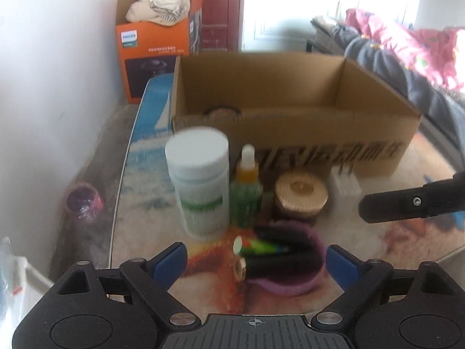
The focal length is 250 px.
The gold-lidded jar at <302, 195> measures 5.4 cm across.
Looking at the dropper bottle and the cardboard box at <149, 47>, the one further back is the cardboard box.
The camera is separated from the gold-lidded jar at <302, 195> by 24.5 cm.
